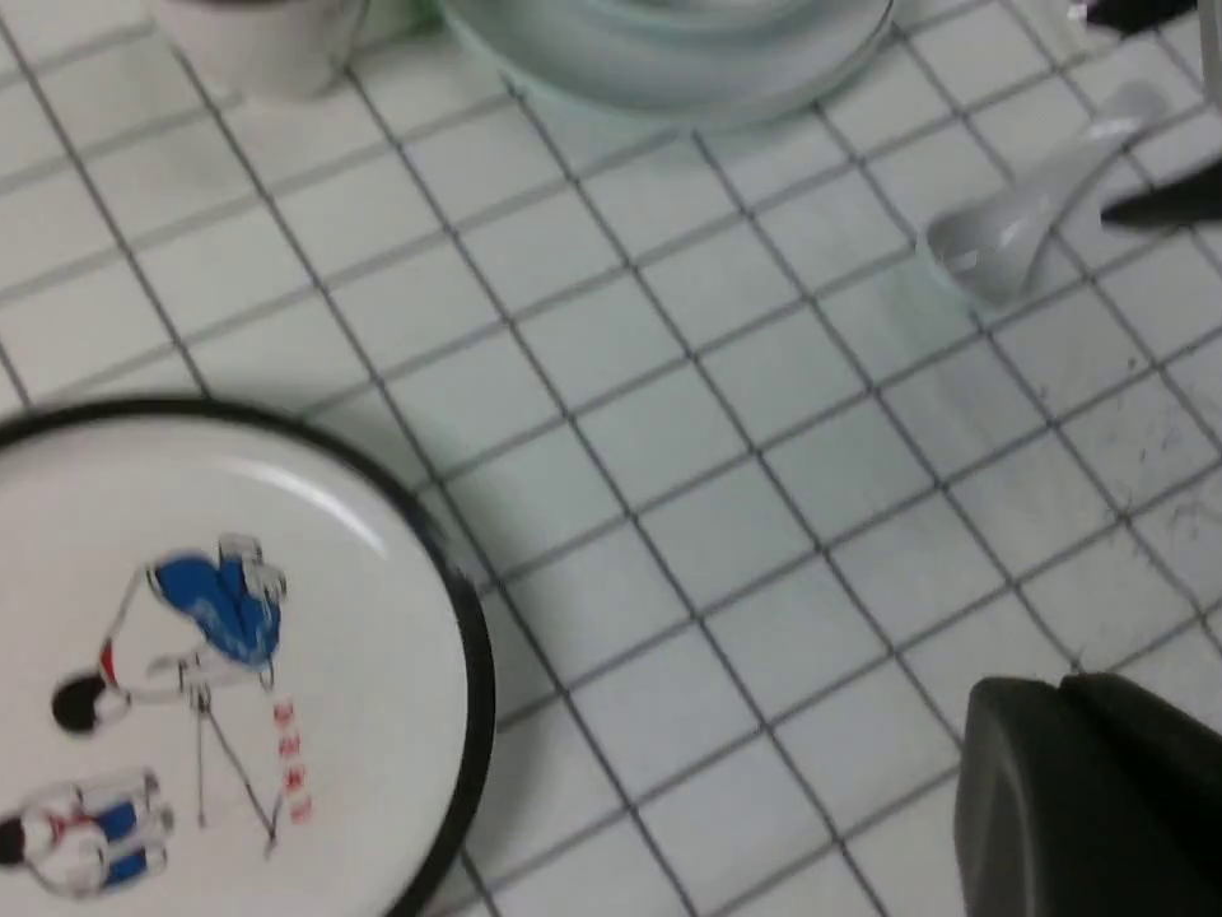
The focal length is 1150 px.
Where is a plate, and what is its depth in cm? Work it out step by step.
Pixel: (730, 78)
Opposite edges: (498, 64), (864, 64)
Size in pixels = 864 - 498 = 366 px
True size ~ 13.1 cm
Distance = focal length * true size / size in pixels = 1150 * 13.1 / 366 = 41.2 cm
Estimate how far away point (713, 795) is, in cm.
33.7
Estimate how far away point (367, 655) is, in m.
0.331
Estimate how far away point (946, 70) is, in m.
0.435
